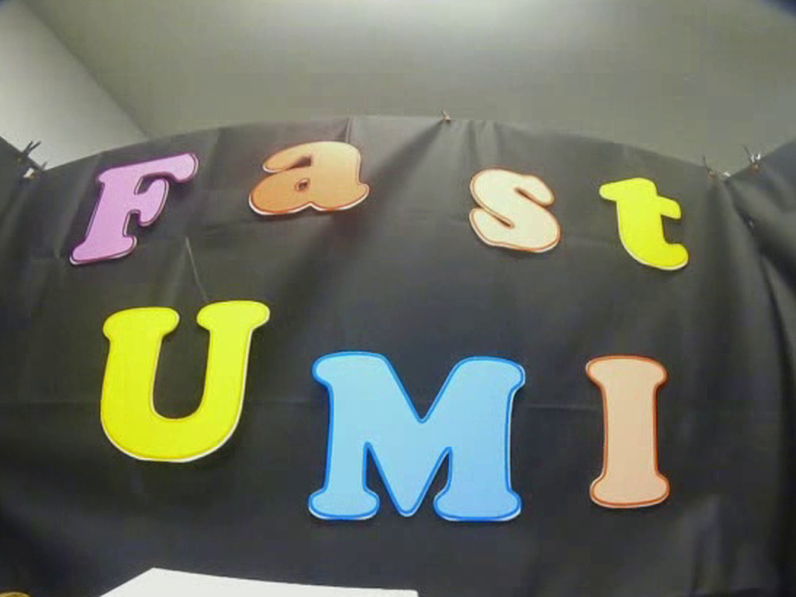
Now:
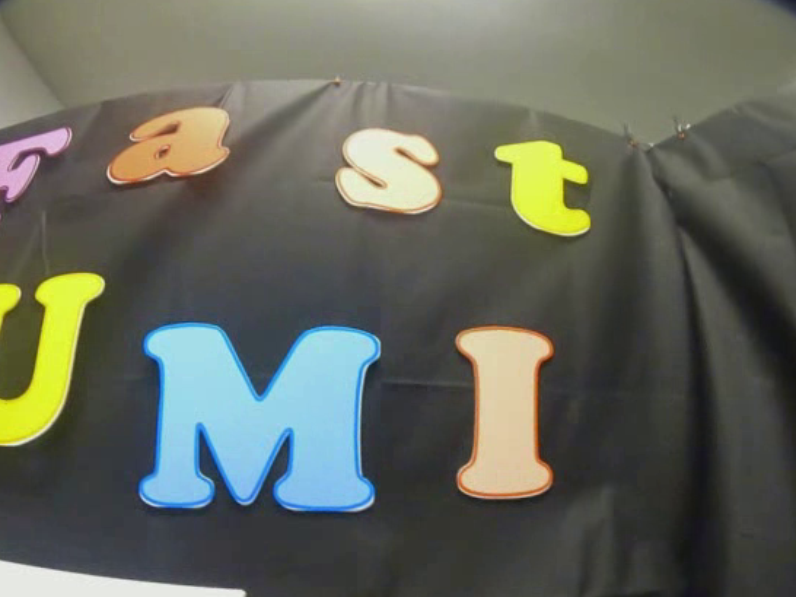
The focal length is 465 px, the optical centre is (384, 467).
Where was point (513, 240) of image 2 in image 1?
[626, 274]
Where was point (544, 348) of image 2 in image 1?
[659, 374]
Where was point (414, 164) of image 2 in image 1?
[534, 204]
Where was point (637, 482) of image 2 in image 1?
[739, 490]
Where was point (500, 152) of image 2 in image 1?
[604, 190]
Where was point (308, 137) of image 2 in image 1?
[435, 176]
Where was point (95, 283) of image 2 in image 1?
[260, 311]
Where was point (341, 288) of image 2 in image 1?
[486, 320]
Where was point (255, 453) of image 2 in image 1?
[418, 469]
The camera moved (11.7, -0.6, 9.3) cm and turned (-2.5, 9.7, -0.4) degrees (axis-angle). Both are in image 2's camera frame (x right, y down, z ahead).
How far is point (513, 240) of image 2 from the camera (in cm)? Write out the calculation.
In image 1: (626, 274)
Lens distortion: too large to triangulate
Depth by eye ≈ 68.3 cm
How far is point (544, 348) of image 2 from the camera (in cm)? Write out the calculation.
In image 1: (659, 374)
Lens distortion: too large to triangulate
Depth by eye ≈ 68.7 cm
